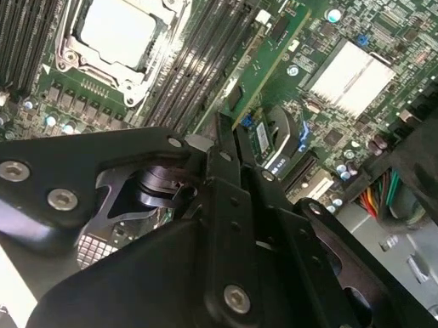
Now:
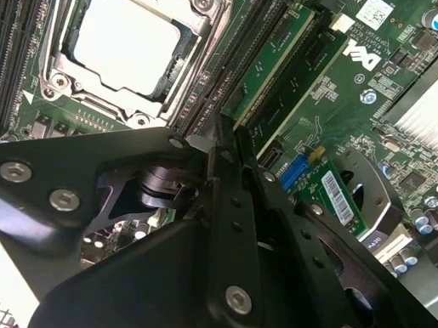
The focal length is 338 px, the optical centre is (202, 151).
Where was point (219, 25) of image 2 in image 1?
[182, 18]
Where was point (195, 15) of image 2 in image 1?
[165, 10]
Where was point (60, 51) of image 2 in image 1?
[71, 34]
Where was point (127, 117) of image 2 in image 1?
[119, 84]
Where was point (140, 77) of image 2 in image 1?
[128, 54]
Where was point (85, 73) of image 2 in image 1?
[88, 51]
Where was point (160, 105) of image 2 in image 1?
[142, 75]
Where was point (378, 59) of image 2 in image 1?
[297, 42]
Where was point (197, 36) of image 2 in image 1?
[167, 25]
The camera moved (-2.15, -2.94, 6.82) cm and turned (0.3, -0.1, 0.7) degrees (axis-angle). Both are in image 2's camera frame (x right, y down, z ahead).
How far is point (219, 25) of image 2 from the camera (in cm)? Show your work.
Same point in image 1: (182, 18)
Lens distortion: small
Corrected for the turn = (182, 18) rotated by (-0.3, 0.1, -0.7) degrees = (181, 20)
Parallax in x = 181 - 219 = -38 px
Pixels from centre = 181 - 202 = -21 px
Depth = (focal length × move right - pixels from centre × move ahead) / parallax = (338 × (-2.15) - (-21) × 6.82) / (-38) = (-726.7 - (-143.22)) / (-38) = -583.48 / (-38) = 15.4 cm
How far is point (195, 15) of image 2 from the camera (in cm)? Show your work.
Same point in image 1: (165, 10)
Lens distortion: small
Corrected for the turn = (165, 10) rotated by (-0.3, 0.1, -0.7) degrees = (164, 13)
Parallax in x = 164 - 195 = -31 px
Pixels from centre = 164 - 202 = -38 px
Depth = (focal length × move right - pixels from centre × move ahead) / parallax = (338 × (-2.15) - (-38) × 6.82) / (-31) = (-726.7 - (-259.16)) / (-31) = -467.54 / (-31) = 15.1 cm
